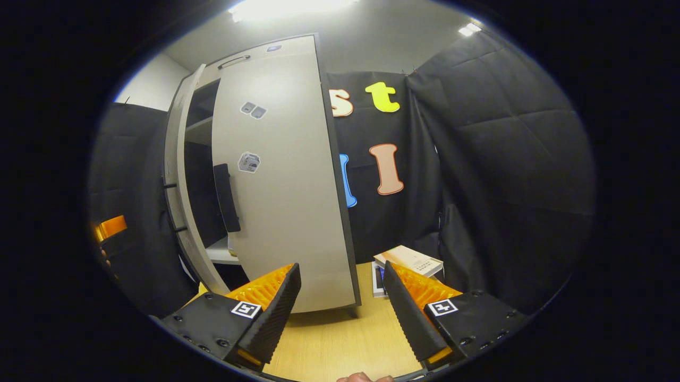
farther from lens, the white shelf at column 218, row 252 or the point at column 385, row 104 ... The point at column 385, row 104.
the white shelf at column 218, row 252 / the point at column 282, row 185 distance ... 37.5 cm.
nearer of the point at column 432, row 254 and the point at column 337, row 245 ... The point at column 337, row 245.
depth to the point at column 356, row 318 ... 41.1 cm.
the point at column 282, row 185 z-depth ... 28.5 cm.
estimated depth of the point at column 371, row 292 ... 55.7 cm.
